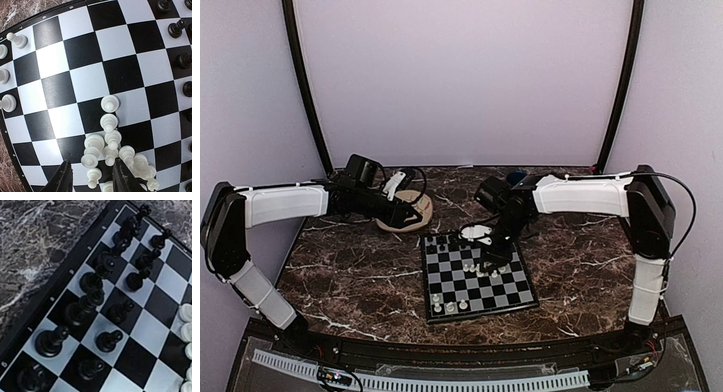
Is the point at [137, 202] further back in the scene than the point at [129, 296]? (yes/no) Yes
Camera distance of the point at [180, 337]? 29.2 centimetres
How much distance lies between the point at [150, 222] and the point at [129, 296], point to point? 9.9 centimetres
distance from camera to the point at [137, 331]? 27.3 centimetres
